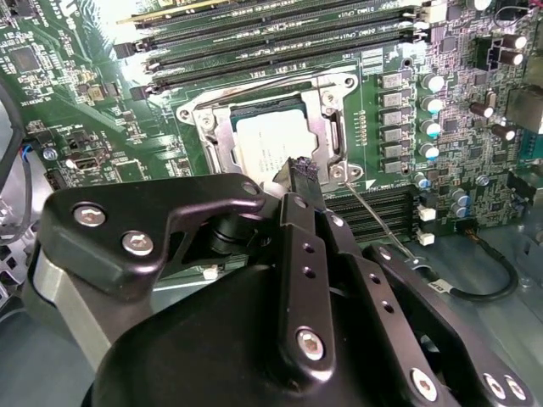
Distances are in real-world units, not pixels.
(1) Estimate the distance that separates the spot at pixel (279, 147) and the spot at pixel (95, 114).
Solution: About 107 millimeters, straight-line.
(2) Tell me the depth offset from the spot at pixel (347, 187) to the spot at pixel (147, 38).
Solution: Looks like -50 millimeters.
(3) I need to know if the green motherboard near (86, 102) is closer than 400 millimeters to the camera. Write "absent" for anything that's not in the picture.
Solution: Yes.
